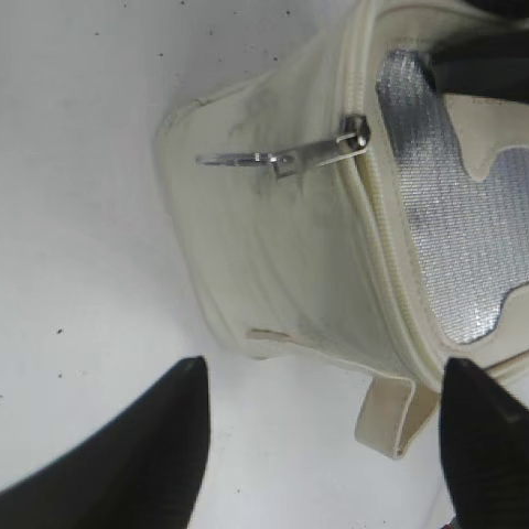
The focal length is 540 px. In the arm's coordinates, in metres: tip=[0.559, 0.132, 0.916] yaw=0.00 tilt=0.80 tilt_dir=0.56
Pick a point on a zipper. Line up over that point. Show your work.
Zipper: at (289, 162)
Going straight down, the gripper lands at: (84, 332)
Error right in the picture ~ 0.022 m
Error up in the picture ~ 0.062 m
Picture right, in the arm's axes = (cos(yaw), sin(yaw)) = (cos(0.00), sin(0.00)) = (1.000, 0.000)
Picture up, in the arm's axes = (-sin(yaw), cos(yaw)) = (0.000, 1.000)
Move = error right * picture right + error up * picture up = 0.022 * (1.000, 0.000) + 0.062 * (0.000, 1.000) = (0.022, 0.062) m
Target = tip + move = (0.559, 0.132) + (0.022, 0.062) = (0.581, 0.194) m
Distance to move = sqrt(0.022**2 + 0.062**2) = 0.066 m
Lined up before the move (within 0.02 m)? 0.066 >= 0.02, so no
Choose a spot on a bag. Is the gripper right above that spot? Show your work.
Bag: at (395, 228)
Going straight down, the gripper lands at: (84, 332)
Error right in the picture ~ 0.040 m
Error up in the picture ~ 0.041 m
Picture right, in the arm's axes = (cos(yaw), sin(yaw)) = (cos(0.00), sin(0.00)) = (1.000, 0.000)
Picture up, in the arm's axes = (-sin(yaw), cos(yaw)) = (0.000, 1.000)
Move = error right * picture right + error up * picture up = 0.040 * (1.000, 0.000) + 0.041 * (0.000, 1.000) = (0.040, 0.041) m
Target = tip + move = (0.559, 0.132) + (0.040, 0.041) = (0.599, 0.173) m
Distance to move = sqrt(0.040**2 + 0.041**2) = 0.057 m
Lined up (within 0.02 m)? 0.057 >= 0.02, so no
